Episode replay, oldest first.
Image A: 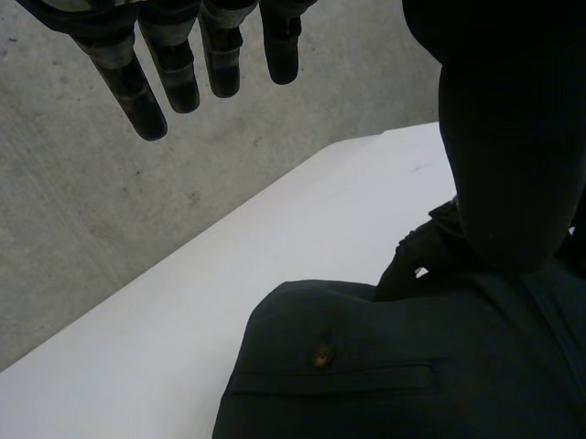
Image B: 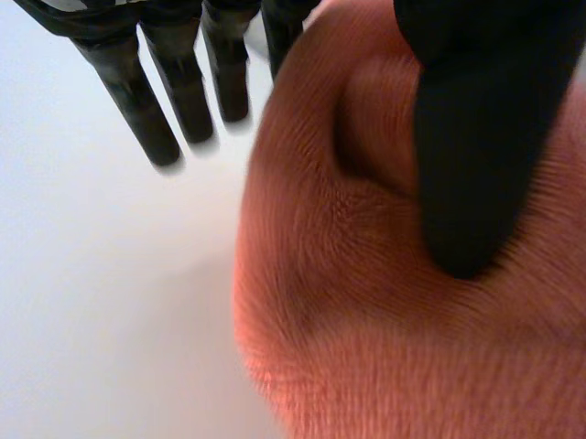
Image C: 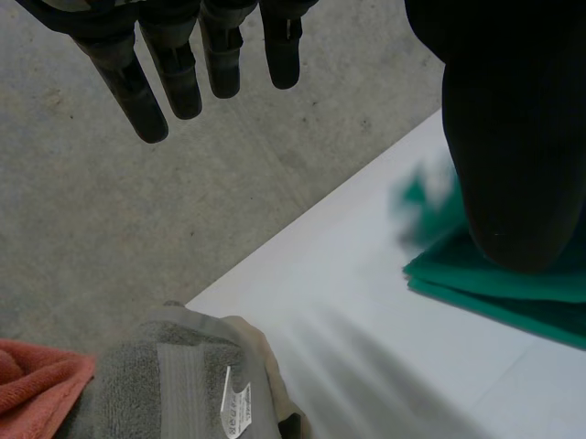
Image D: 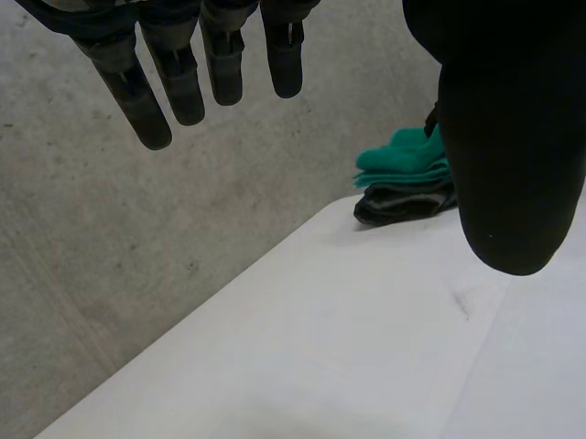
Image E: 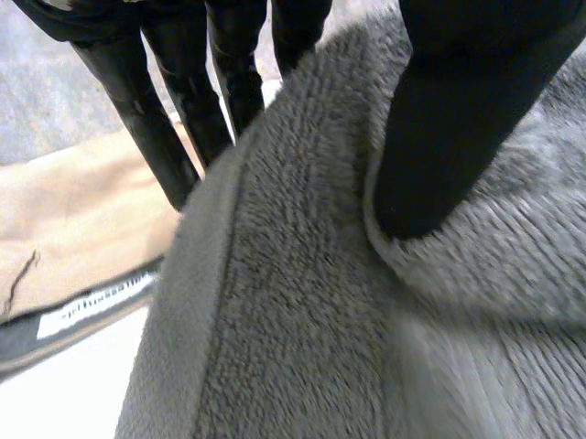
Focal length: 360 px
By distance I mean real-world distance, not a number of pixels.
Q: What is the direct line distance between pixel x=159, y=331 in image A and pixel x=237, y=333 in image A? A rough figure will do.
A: Straight line: 13 centimetres.
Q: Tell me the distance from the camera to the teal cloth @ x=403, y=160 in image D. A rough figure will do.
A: The camera is 59 centimetres from the teal cloth @ x=403, y=160 in image D.
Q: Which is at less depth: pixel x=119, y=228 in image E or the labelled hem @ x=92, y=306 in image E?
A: Going with the labelled hem @ x=92, y=306 in image E.
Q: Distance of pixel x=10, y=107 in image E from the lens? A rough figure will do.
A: Its depth is about 53 centimetres.
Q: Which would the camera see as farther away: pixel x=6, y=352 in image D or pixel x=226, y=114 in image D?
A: I think pixel x=226, y=114 in image D.
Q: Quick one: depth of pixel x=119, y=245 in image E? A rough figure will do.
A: I'd say 20 centimetres.
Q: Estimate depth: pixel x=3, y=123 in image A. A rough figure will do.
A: Maybe 54 centimetres.
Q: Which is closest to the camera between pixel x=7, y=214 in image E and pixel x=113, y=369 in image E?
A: That's pixel x=113, y=369 in image E.
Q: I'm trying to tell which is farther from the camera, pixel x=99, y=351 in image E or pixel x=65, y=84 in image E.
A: Pixel x=65, y=84 in image E, it's more distant.
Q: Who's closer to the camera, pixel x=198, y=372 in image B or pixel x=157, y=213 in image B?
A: The nearer one is pixel x=198, y=372 in image B.
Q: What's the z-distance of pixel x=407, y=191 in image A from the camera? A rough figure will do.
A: 53 centimetres or so.
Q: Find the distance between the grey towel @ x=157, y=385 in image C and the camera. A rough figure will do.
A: It's about 29 centimetres away.
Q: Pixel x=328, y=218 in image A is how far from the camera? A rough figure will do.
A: Close to 56 centimetres.
